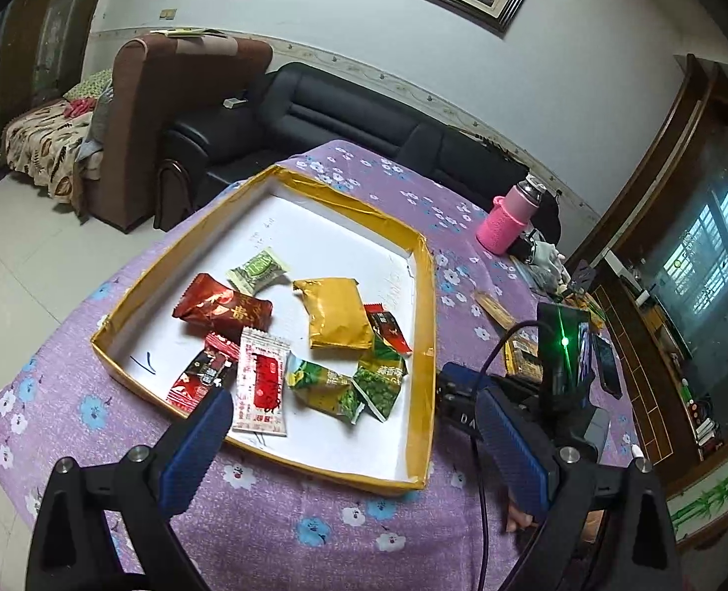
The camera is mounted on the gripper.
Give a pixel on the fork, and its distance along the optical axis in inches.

no fork in this image

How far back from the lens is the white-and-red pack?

around 7.6 in

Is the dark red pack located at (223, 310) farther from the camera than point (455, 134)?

nope

